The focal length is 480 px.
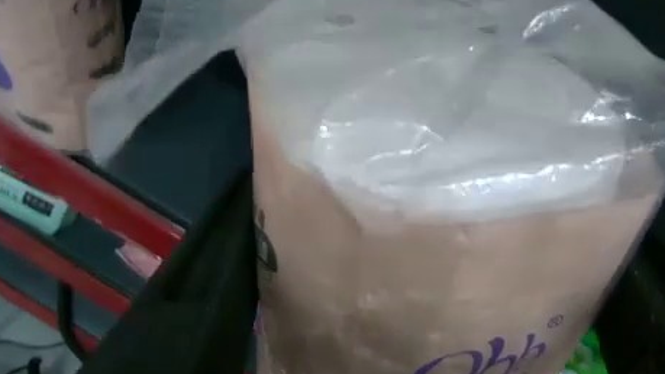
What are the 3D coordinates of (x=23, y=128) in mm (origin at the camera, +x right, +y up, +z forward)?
(-227, 44, 377)

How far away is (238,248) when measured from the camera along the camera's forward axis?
0.10m

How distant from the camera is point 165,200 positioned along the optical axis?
40.5 cm

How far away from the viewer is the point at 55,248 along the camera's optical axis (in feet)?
2.48

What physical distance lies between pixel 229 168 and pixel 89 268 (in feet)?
1.47

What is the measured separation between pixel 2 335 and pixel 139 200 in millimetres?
913

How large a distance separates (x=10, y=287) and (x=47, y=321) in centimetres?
10.1

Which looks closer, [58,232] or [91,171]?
[91,171]

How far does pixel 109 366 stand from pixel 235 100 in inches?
15.86

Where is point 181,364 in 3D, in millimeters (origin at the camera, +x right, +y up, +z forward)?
(-22, -26, 73)

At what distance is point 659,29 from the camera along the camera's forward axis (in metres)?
0.38

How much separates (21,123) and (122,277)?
0.44m

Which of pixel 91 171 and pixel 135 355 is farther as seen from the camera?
pixel 91 171

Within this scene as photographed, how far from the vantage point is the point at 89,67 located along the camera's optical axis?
0.33 metres

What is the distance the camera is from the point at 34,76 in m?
0.32

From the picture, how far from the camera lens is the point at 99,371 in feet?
0.24

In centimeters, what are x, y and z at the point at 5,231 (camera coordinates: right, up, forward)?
(-47.4, -6.4, 74.7)

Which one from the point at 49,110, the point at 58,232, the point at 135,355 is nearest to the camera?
the point at 135,355

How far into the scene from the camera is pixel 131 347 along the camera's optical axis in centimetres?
7.6

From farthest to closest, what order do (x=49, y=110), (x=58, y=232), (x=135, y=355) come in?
(x=58, y=232) → (x=49, y=110) → (x=135, y=355)

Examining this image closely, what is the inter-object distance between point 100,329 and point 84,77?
874 mm

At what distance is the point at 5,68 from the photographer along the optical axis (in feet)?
1.05

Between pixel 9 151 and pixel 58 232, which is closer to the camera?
pixel 9 151
